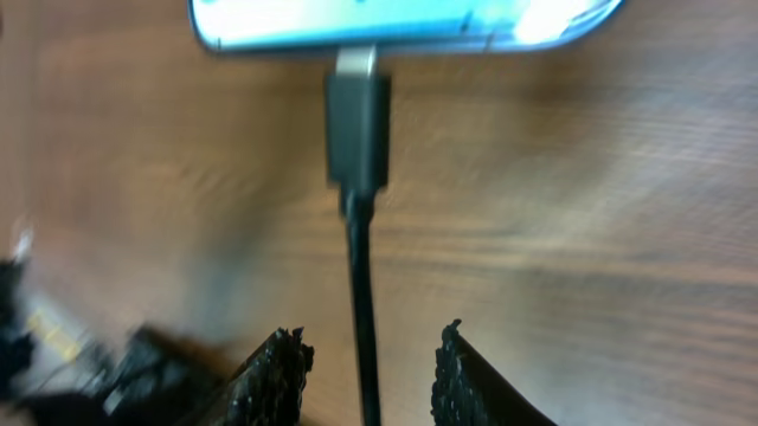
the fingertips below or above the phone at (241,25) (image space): Below.
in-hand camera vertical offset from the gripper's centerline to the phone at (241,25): Up: 7.3 centimetres.
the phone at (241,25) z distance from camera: 6.5 centimetres.
